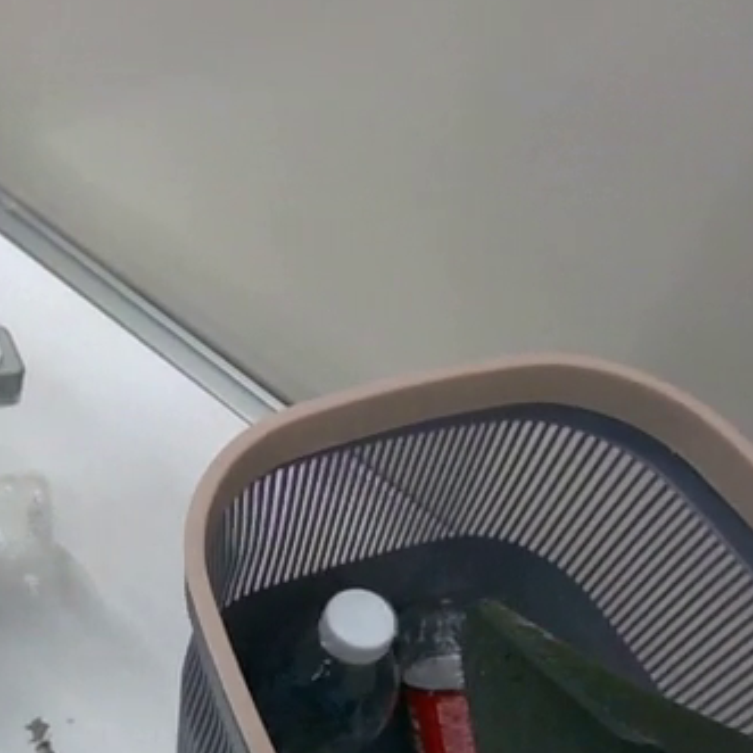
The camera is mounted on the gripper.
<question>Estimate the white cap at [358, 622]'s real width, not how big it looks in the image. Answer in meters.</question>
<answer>0.033m</answer>
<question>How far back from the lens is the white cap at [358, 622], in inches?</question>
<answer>15.3in</answer>
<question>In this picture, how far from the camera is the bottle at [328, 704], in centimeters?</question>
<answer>40.3cm</answer>
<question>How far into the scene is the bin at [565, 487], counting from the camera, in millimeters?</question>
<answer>428mm</answer>
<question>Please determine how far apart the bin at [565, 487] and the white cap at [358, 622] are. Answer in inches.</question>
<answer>5.0in</answer>
